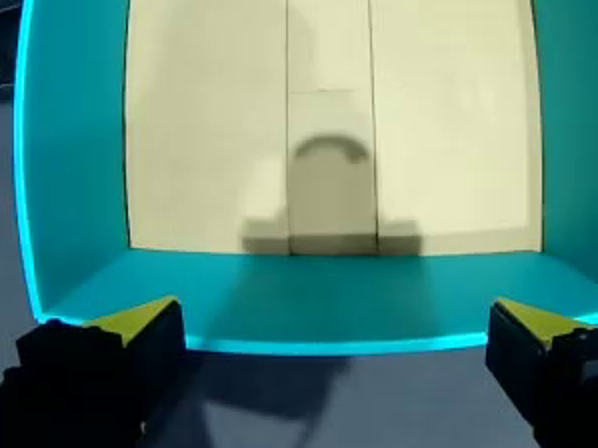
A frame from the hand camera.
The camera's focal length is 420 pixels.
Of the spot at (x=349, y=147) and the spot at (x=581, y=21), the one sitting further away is the spot at (x=349, y=147).
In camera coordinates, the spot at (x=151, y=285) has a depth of 281 mm.
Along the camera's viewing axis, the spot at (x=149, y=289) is 275 mm out.
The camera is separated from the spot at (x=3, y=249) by 382 mm.
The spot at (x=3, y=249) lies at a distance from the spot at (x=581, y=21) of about 570 mm.
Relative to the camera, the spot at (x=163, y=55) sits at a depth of 325 mm.
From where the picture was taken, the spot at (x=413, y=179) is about 323 mm away.
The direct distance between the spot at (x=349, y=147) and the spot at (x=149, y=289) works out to 183 mm.
